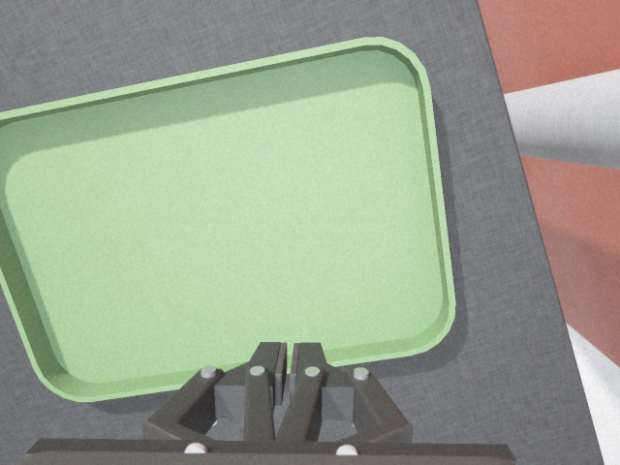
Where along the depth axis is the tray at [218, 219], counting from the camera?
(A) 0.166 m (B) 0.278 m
(B)
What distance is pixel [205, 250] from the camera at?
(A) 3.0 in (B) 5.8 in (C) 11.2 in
(C)
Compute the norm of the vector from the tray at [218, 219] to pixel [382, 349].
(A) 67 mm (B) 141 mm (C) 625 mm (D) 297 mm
(B)
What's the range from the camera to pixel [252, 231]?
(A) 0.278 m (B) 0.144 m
(A)
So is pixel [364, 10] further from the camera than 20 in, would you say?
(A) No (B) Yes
(A)
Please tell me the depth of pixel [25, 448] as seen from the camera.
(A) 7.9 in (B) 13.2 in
(B)
